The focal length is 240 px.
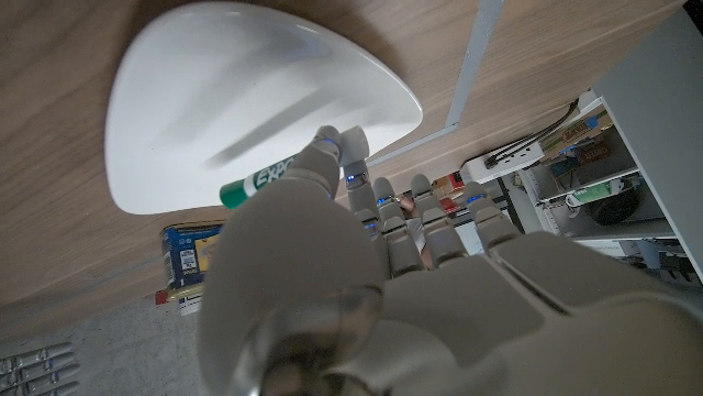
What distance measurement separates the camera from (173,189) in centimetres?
19.8

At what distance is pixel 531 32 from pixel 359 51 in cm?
16.4

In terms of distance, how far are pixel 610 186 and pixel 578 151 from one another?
1.264 feet

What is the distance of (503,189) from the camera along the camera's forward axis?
1.935m

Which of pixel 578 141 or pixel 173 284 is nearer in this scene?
pixel 173 284

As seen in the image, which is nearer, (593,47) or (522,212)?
(593,47)

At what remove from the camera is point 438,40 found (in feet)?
0.567

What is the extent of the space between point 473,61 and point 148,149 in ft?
0.821

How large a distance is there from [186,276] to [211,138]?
0.727 ft

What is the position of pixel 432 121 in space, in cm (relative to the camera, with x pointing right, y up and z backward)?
(9.5, 9.7, -28.9)

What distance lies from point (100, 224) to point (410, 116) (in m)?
0.331

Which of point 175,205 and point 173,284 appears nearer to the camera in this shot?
point 175,205

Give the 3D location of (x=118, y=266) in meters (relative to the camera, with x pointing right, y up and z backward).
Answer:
(-0.390, -0.086, -0.405)

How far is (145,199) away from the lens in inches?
7.55

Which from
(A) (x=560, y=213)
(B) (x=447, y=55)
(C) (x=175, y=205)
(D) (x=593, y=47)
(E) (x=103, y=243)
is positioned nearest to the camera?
(B) (x=447, y=55)

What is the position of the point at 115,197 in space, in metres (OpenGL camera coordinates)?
(-0.169, 0.008, -0.174)

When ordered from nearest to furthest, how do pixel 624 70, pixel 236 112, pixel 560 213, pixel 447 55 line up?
pixel 236 112 → pixel 447 55 → pixel 624 70 → pixel 560 213

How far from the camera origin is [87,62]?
113 mm

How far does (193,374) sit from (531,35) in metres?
1.606

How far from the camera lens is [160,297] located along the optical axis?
109.1cm

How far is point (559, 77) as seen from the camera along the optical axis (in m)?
0.293

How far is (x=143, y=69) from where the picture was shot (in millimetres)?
103

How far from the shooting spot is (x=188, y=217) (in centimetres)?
31.4
